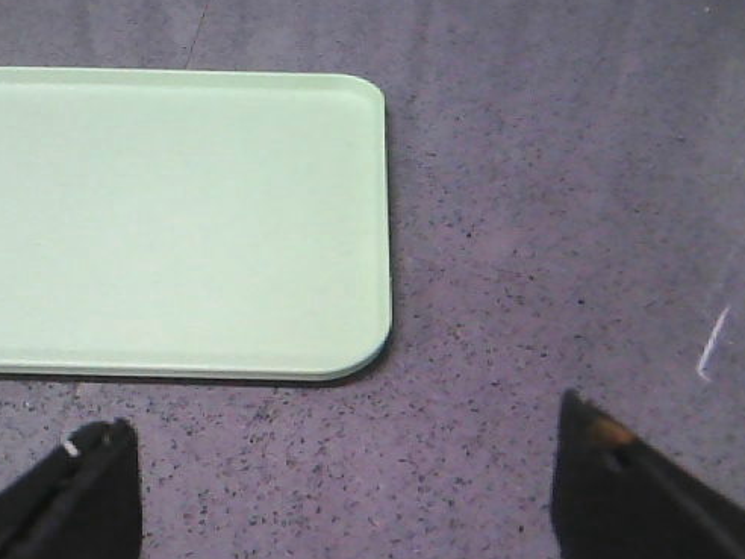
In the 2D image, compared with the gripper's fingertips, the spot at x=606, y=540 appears lower.
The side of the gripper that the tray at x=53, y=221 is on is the left.
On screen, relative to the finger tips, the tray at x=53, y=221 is higher.
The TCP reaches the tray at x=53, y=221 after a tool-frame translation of 15.5 cm to the left, 5.1 cm down and 29.5 cm forward.
